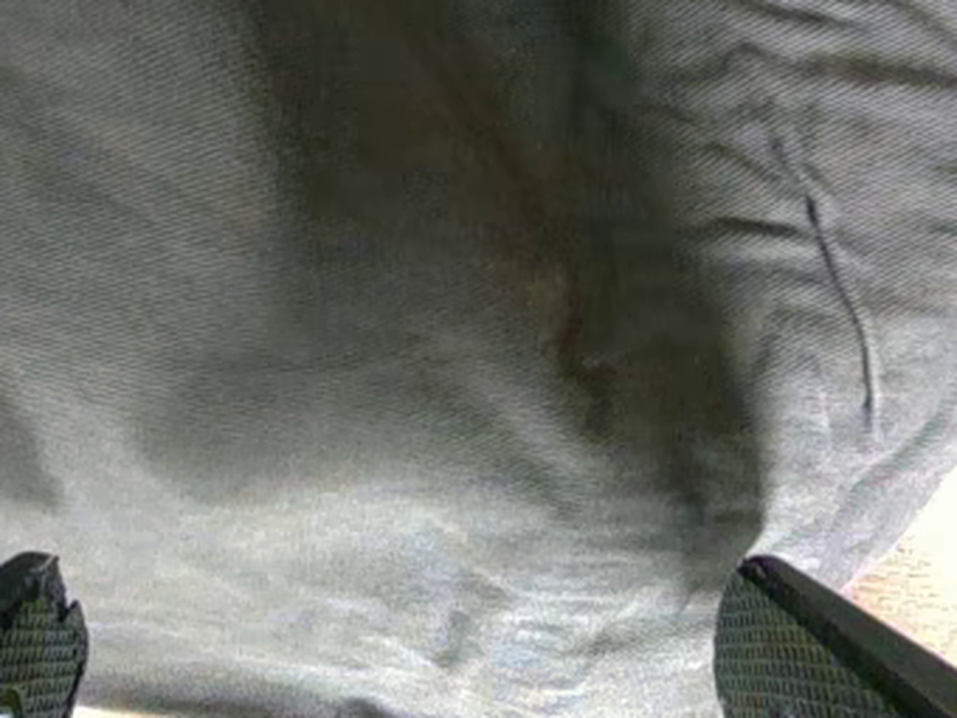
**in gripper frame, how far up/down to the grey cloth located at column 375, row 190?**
Up: 26 mm.

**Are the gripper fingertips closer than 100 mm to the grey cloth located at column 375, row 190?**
Yep.

